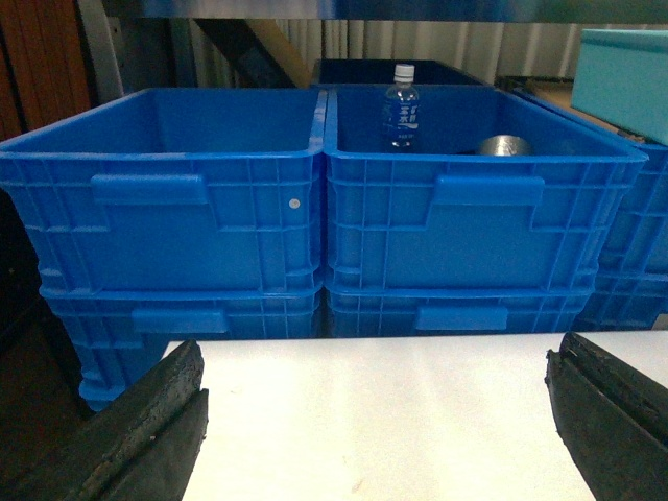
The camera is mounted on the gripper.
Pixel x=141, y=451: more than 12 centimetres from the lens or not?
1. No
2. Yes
1
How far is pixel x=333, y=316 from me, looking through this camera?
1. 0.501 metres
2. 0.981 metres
1
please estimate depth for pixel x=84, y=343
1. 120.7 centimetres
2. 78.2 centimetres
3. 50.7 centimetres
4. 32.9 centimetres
3
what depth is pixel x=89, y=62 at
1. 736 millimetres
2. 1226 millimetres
1
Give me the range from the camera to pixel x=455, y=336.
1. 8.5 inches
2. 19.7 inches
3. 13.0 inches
2
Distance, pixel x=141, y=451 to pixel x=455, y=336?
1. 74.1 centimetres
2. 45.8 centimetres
2
